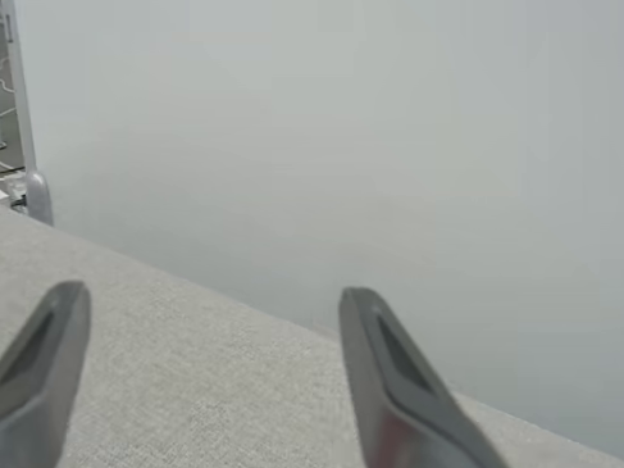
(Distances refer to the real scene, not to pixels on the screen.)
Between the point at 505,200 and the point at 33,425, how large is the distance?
0.488 m

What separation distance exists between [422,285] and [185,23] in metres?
0.333

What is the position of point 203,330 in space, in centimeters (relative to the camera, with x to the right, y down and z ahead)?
(-7.1, 6.3, 40.4)

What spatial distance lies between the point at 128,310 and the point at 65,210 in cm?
49.1

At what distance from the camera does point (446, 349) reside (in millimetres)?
608

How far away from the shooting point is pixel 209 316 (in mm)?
422

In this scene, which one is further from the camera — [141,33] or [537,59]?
[141,33]

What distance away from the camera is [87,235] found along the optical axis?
833 millimetres

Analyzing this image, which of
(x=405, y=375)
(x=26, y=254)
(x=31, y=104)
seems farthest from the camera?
(x=31, y=104)

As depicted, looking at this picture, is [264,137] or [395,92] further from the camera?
[264,137]

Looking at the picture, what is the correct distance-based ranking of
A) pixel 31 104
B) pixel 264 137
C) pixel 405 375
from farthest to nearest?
1. pixel 31 104
2. pixel 264 137
3. pixel 405 375

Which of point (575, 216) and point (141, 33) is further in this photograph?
point (141, 33)

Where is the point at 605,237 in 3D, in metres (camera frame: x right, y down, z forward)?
(0.208, 0.003, 0.502)

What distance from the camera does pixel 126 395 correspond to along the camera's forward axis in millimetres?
335

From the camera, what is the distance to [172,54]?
0.627 m

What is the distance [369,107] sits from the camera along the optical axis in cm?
54.8

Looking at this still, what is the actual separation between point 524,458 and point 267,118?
368 millimetres

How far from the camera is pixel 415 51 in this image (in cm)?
51.1

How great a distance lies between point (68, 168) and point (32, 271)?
0.395 metres

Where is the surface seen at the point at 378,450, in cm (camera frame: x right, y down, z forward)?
(0.9, 2.9, 8.7)

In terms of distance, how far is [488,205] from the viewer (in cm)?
53.4

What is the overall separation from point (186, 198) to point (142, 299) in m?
0.290

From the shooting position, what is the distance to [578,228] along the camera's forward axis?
50.9 cm
